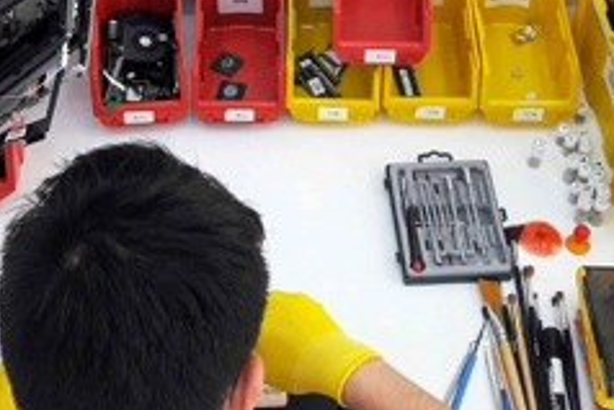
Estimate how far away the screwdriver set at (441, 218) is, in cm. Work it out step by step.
Opposite edges: (447, 152), (447, 282)
Actual span ≈ 17.5 cm
Span in pixels = 282 - 152 = 130 px
Focal length ≈ 1170 px
Depth = focal length × actual span / span in pixels = 1170 × 17.5 / 130 = 157.5 cm
